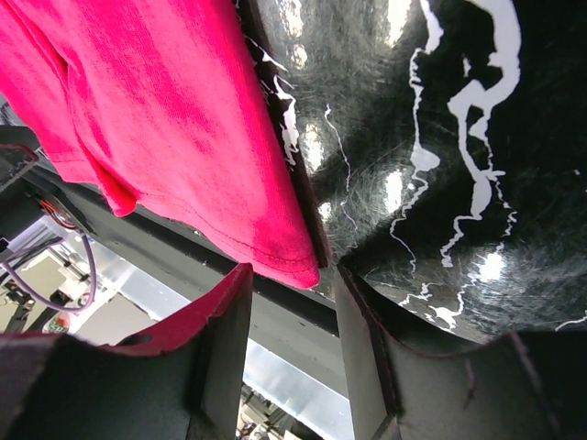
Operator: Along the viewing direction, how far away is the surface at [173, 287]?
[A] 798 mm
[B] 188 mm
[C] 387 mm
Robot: C
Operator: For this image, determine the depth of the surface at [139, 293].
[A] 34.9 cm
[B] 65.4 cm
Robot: B
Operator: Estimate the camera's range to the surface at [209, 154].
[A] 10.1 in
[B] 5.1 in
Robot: B
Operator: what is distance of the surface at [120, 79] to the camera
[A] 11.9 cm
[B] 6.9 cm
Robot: A
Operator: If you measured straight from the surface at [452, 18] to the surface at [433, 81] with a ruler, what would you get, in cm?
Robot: 1.2 cm.
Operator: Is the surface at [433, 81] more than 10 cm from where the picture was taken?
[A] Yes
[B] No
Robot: B
